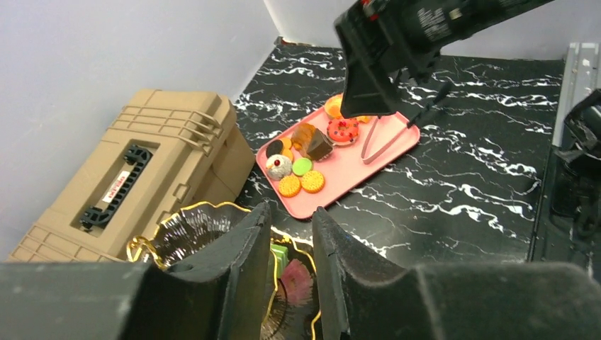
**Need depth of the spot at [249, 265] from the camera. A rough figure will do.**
Roughly 3 inches.

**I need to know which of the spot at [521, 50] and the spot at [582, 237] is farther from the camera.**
The spot at [521, 50], by depth.

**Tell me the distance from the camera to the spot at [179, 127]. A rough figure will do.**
Maybe 20 inches.

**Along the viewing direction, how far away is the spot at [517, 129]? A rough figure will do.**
It's about 22 inches away.

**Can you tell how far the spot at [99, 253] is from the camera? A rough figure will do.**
Depth: 16 inches.

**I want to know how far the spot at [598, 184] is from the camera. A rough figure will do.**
Roughly 18 inches from the viewpoint.

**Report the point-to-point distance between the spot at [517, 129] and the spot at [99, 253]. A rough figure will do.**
The distance is about 28 inches.

